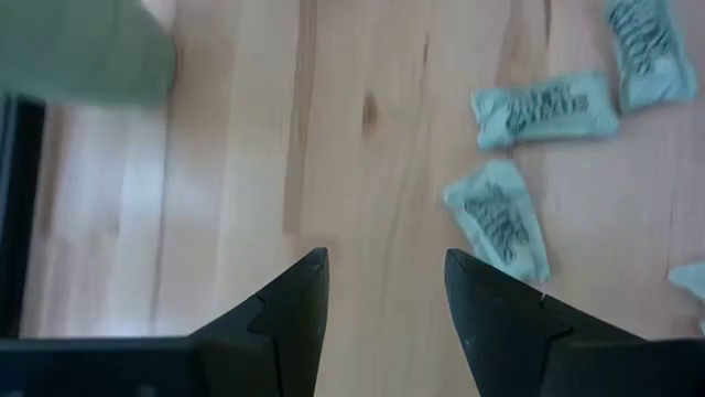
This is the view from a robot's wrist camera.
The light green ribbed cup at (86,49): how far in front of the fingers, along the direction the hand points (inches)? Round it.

roughly 4 inches

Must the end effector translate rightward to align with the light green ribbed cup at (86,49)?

no

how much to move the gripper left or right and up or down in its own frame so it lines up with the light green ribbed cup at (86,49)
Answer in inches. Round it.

6 inches to the left, 3 inches up

